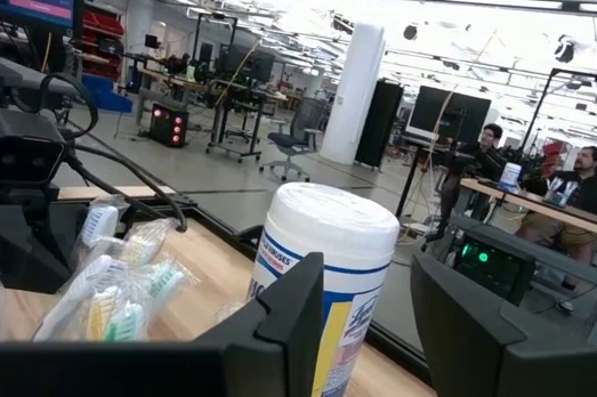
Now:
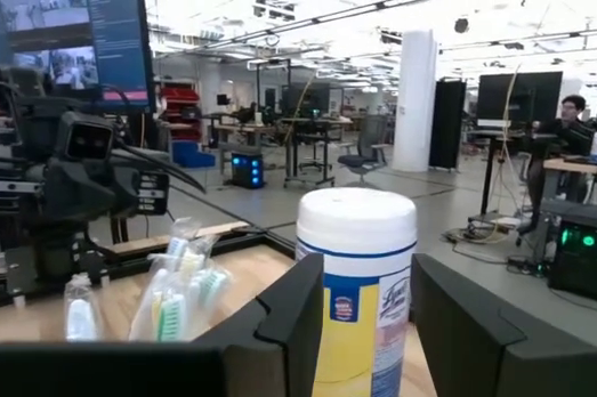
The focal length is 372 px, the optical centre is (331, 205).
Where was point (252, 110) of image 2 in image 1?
[184, 62]
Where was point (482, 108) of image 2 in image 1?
[416, 117]
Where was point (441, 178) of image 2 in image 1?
[363, 174]
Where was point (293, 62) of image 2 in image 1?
[239, 22]
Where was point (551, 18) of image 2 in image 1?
[488, 49]
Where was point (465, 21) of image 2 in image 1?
[414, 29]
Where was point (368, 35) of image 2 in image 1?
[320, 16]
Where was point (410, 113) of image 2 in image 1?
[347, 105]
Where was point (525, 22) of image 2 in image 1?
[465, 46]
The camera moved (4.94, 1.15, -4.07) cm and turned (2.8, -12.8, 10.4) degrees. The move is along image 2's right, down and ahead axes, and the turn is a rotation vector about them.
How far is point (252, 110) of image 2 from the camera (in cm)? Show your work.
In image 1: (184, 62)
Lens distortion: small
Without the rotation = (184, 62) rotated by (-2.8, 12.8, -10.4) degrees = (255, 110)
Parallax in x = 255 - 252 = 3 px, too small to triangulate
Depth ~ 589.2 cm
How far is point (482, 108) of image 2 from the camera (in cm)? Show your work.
In image 1: (416, 117)
Lens distortion: small
Without the rotation = (416, 117) rotated by (-2.8, 12.8, -10.4) degrees = (490, 108)
Parallax in x = 490 - 482 = 8 px, too small to triangulate
Depth ~ 341.2 cm
